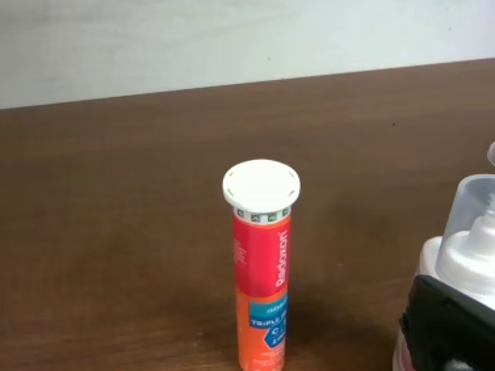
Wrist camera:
If someone said the camera shows the white bottle at (474, 260) on the gripper's right, would you disagree or agree?
Agree.
Viewing the camera frame through a mirror by mistake, on which side of the gripper would the white bottle at (474, 260) seem to be, right or left?
Left.
